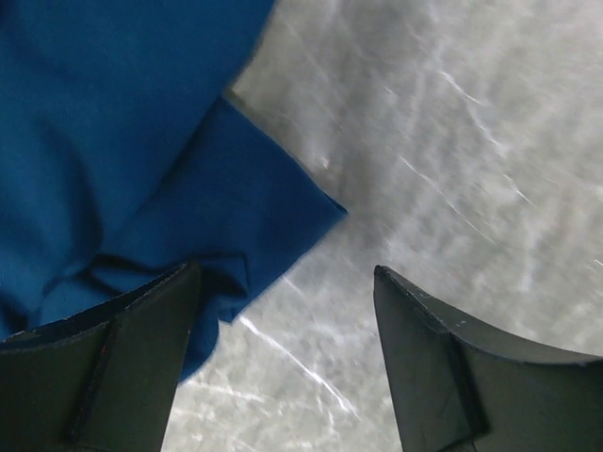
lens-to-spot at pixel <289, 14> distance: 4.9 inches
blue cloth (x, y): <142, 161>
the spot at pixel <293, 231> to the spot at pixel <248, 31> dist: 3.0 inches
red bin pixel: Can't see any red bin
